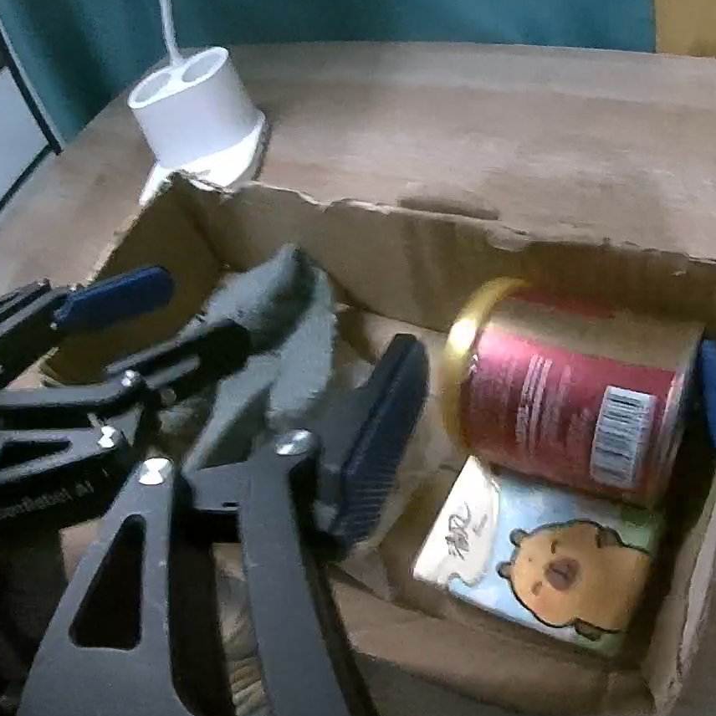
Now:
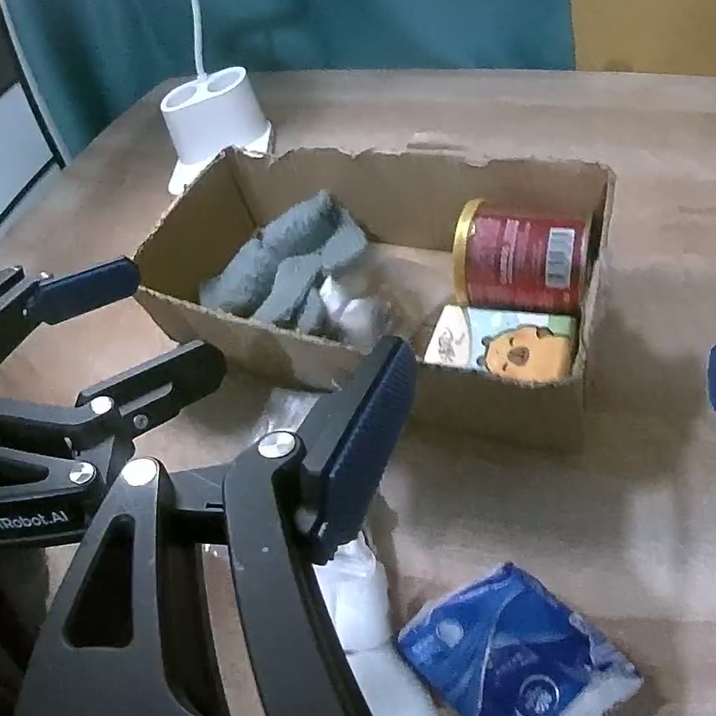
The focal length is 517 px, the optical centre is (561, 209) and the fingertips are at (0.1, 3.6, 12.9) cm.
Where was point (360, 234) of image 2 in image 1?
[330, 331]
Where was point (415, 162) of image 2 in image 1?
[410, 224]
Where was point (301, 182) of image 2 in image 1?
[264, 226]
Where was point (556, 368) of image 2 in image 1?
[616, 606]
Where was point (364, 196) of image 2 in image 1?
[345, 253]
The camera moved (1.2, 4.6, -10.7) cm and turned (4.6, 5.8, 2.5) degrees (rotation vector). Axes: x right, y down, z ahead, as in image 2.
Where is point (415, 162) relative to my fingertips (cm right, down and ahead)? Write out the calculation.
In image 1: (410, 224)
Lens distortion: small
Corrected for the turn = (410, 224) rotated by (-4.6, -5.8, -2.5) degrees = (352, 275)
Shift in y = 275 - 162 = 113 px
Pixels from centre = 275 - 209 = 66 px
Depth = (focal length × move down - pixels from centre × move ahead) / shift = (517 × 4.6 - 66 × (-10.7)) / 113 = (2378.2 - (-706.2)) / 113 = 3084.4 / 113 = 27.3 cm
Right of the camera ≈ -7.9 cm
Down from the camera ≈ -2.5 cm
Offset = (right, down, depth) - fingertips = (-7.9, -2.5, 27.3) - (0.1, 3.6, 12.9) = (-8.0, -6.1, 14.4) cm
Is that point where the fingertips would close? no
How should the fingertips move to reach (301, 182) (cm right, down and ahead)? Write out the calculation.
In image 1: (264, 226)
Lens distortion: significant, but it mostly cancels in the depth
Corrected for the turn = (264, 226) rotated by (-4.6, -5.8, -2.5) degrees = (189, 286)
Shift in x = 189 - 301 = -112 px
Pixels from centre = 189 - 561 = -372 px
Depth = (focal length × move right - pixels from centre × move ahead) / shift = (517 × 1.2 - (-372) × (-10.7)) / (-112) = (620.4 - 3980.4) / (-112) = -3360 / (-112) = 30.0 cm
Right of the camera ≈ -16.6 cm
Down from the camera ≈ -1.7 cm
Offset = (right, down, depth) - fingertips = (-16.6, -1.7, 30.0) - (0.1, 3.6, 12.9) = (-16.7, -5.3, 17.1) cm
Is that point where the fingertips would close? no
